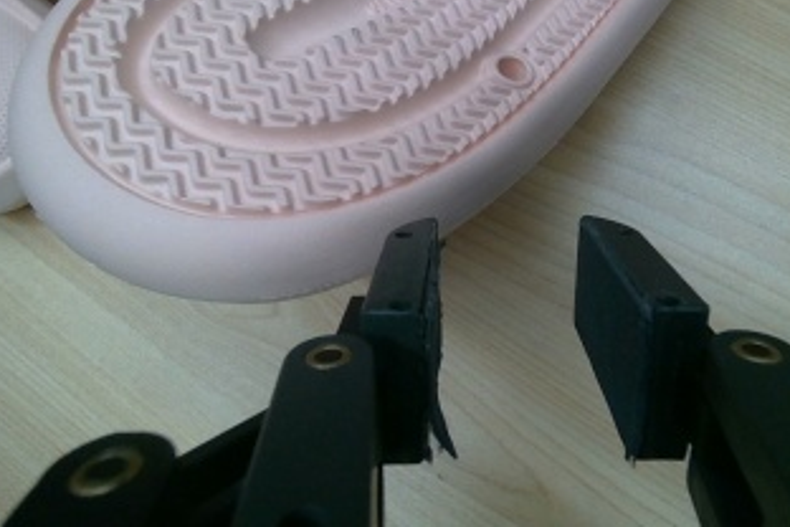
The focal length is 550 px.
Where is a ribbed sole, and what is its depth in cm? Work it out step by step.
Position in the image: (345, 59)
Edge pixels: (11, 110), (583, 110)
Apparent size = 583 - 11 = 572 px
Physical size ≈ 13.3 cm
Distance = focal length × physical size / apparent size = 550 × 13.3 / 572 = 12.8 cm
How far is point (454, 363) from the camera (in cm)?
19.9
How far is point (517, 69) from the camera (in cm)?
14.2
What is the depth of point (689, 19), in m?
0.227
